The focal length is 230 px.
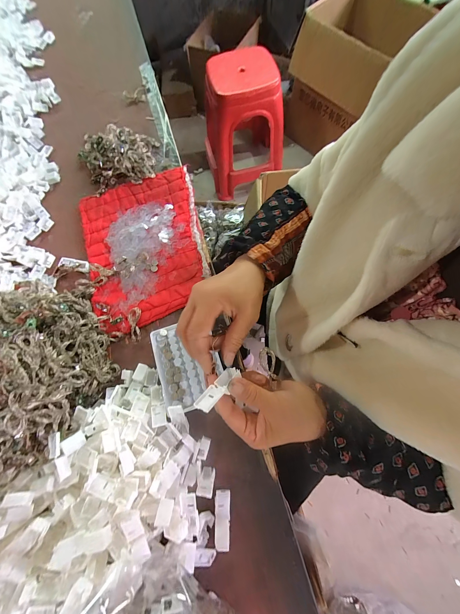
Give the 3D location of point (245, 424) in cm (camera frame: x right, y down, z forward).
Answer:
(1.6, 12.4, 24.3)

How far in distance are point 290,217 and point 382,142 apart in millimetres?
132

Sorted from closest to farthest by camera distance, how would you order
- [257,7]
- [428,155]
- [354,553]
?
[428,155]
[354,553]
[257,7]

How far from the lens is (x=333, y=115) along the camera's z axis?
1.165m

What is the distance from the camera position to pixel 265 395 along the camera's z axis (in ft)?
0.772

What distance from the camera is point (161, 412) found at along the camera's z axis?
0.329m

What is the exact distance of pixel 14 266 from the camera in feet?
1.442

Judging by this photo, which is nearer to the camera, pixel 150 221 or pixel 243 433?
pixel 243 433

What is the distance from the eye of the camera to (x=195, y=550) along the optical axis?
0.286 meters

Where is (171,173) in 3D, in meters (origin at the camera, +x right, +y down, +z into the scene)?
(-0.123, -0.277, 0.486)

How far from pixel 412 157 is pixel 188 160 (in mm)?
1571

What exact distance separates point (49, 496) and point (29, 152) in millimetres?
678

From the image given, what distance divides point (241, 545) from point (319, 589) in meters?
0.550

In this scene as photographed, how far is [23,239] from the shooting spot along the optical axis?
0.461 meters

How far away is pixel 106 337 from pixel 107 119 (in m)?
0.531

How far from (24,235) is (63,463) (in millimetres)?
431

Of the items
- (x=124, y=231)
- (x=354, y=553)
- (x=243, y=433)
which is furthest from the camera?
(x=354, y=553)

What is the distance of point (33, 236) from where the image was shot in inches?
18.23

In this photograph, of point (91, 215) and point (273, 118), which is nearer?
point (91, 215)

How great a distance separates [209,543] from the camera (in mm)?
299

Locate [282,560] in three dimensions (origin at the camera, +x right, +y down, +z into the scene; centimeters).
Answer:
(6.9, 33.1, 29.9)

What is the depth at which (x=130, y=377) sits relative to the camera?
0.364 metres
